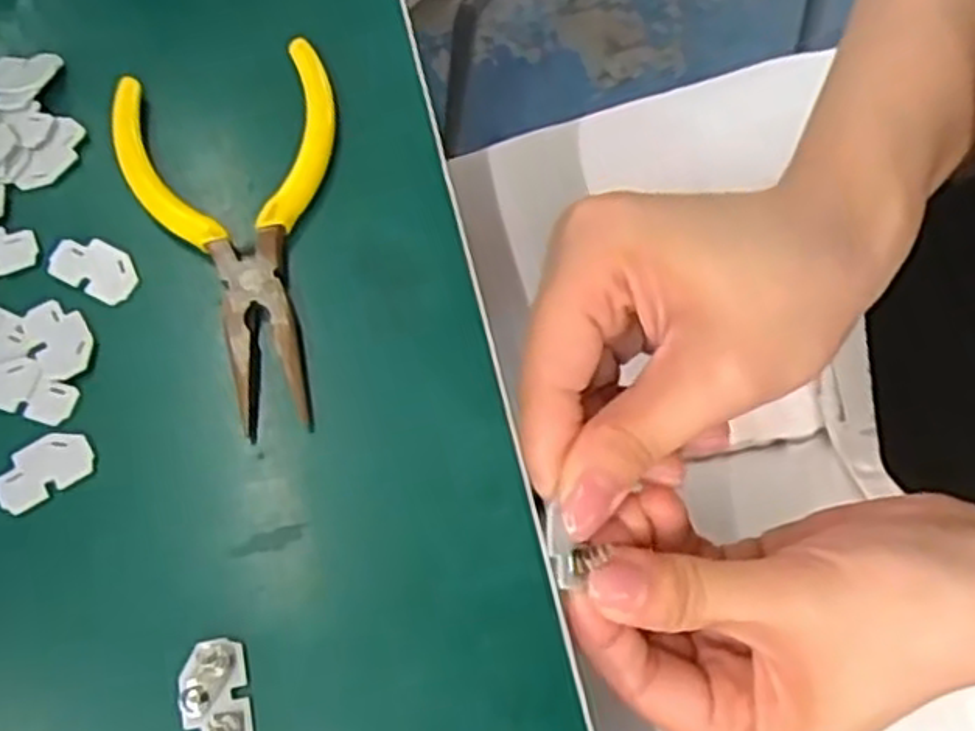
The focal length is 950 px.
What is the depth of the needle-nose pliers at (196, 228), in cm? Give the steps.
Edges: (305, 38), (251, 438)
True size across the view ≈ 11.8 cm
Size in the image = √((305 - 251)² + (438 - 38)²) = 404 px
Distance = focal length · true size / size in the image = 950 · 11.8 / 404 = 27.7 cm
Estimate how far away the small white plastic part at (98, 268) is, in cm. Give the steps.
Edges: (55, 248), (135, 288)
True size across the view ≈ 2.6 cm
Size in the image = √((135 - 55)² + (288 - 248)²) = 89 px
Distance = focal length · true size / size in the image = 950 · 2.6 / 89 = 27.8 cm
